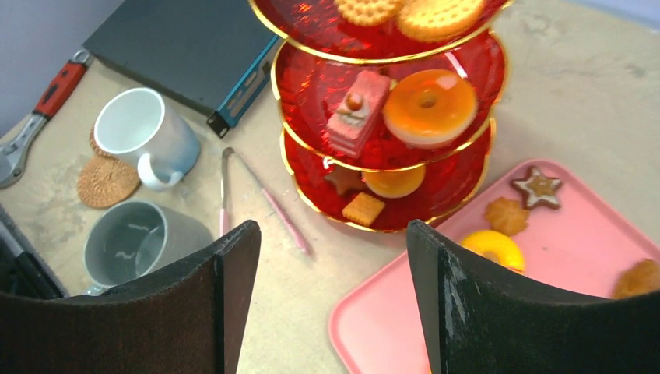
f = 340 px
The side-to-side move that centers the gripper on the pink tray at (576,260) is 24 centimeters to the right.
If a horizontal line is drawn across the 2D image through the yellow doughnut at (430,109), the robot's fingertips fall below it.
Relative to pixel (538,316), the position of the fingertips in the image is higher.
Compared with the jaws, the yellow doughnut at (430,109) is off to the right.
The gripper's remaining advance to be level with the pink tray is 7 centimeters.
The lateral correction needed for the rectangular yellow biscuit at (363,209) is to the right.
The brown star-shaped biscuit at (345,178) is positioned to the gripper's right.
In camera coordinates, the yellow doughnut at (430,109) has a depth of 26 centimeters.
